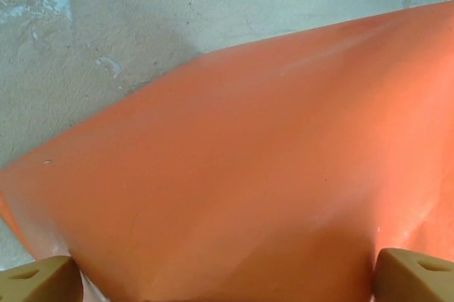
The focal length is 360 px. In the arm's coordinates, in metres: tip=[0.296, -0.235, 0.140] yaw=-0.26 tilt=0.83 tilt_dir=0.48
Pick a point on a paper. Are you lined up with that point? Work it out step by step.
Paper: pixel (252, 176)
Going straight down, the gripper lands at: (224, 267)
Gap right in the image ≈ -0.001 m
Gap up in the image ≈ 0.024 m
Image right, in the arm's axes = (cos(yaw), sin(yaw)) = (cos(-0.26), sin(-0.26)) = (0.966, -0.257)
Image up, in the arm's axes = (-sin(yaw), cos(yaw)) = (0.257, 0.966)
Move = gap right × image right + gap up × image up = -0.001 × (0.966, -0.257) + 0.024 × (0.257, 0.966) = (0.005, 0.023) m
Target = tip + move = (0.296, -0.235) + (0.005, 0.023) = (0.301, -0.212) m
Distance to move = √(0.005² + 0.023²) = 0.024 m
Lined up (within 0.02 m)? 0.024 ≥ 0.02, so no
